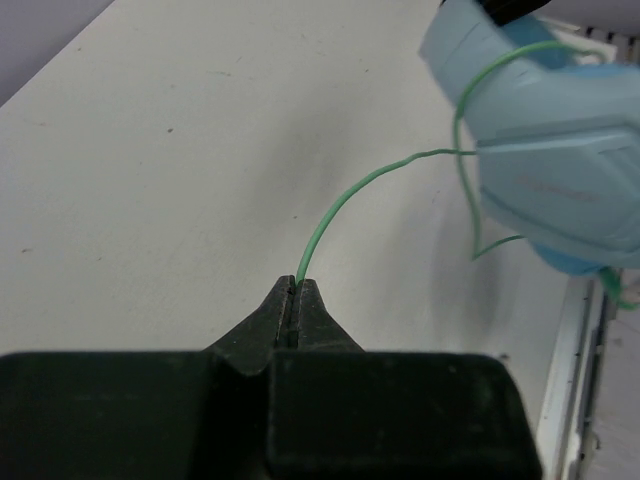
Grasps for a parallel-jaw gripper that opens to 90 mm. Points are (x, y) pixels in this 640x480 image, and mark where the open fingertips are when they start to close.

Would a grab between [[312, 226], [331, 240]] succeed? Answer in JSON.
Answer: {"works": true}

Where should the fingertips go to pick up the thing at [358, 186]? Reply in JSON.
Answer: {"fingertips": [[327, 201], [349, 215]]}

